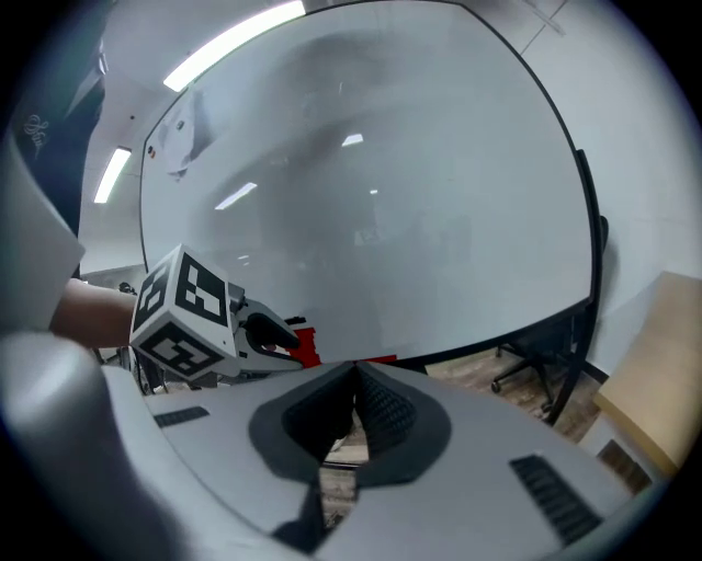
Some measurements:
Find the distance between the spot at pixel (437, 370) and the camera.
113.1cm
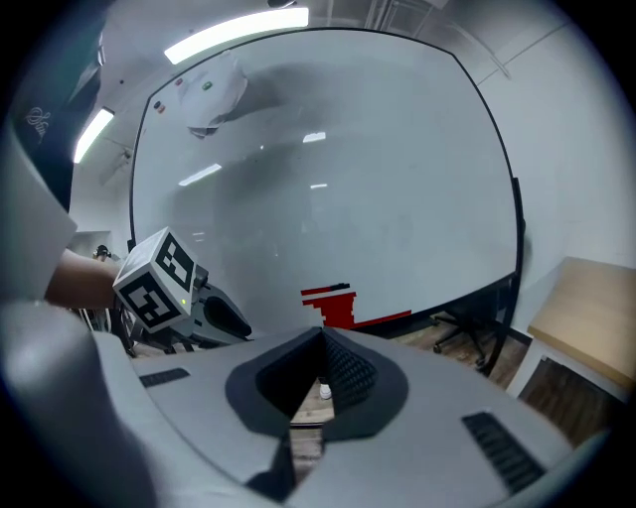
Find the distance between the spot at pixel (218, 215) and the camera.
26.8cm
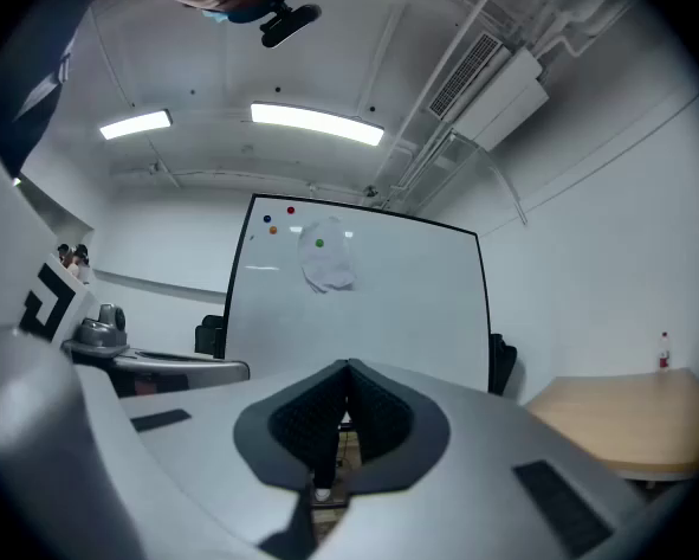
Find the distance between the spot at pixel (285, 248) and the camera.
67.0cm
